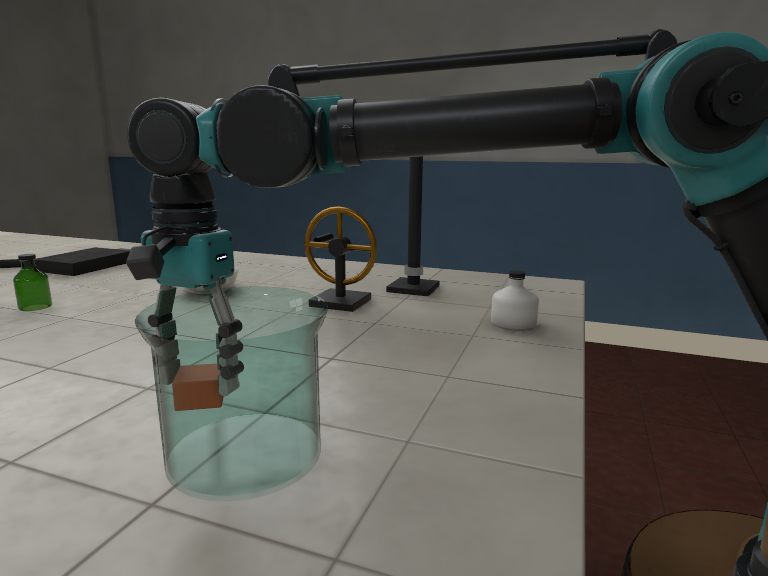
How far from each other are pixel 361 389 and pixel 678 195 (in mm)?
3585

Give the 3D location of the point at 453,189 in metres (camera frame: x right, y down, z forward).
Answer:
(0.558, -0.791, 4.175)

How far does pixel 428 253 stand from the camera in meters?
4.376

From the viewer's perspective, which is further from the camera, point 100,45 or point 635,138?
point 100,45

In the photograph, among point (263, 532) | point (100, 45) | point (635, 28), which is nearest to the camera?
point (263, 532)

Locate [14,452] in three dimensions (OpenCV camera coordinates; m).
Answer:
(-0.468, 0.208, 0.658)

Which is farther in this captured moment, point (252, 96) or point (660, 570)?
point (660, 570)

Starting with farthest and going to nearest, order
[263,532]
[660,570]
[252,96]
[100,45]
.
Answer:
[100,45] → [660,570] → [263,532] → [252,96]

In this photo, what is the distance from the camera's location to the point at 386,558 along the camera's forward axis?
1.610 feet

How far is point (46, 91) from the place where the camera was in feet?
15.327

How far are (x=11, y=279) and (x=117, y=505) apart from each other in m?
1.291

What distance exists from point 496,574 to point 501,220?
3.803 metres

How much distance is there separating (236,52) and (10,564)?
4.813 m

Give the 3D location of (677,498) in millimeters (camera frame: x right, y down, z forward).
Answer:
(1115, 800, 1975)

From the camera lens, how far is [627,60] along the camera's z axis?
11.706ft

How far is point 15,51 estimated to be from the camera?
4389 mm

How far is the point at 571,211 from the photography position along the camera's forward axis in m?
3.903

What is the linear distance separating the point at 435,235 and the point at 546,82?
1.406 metres

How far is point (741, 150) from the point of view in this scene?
44.7 centimetres

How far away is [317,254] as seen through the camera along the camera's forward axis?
187.05 inches

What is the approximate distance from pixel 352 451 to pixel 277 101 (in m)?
0.430

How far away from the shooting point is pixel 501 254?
416.3cm
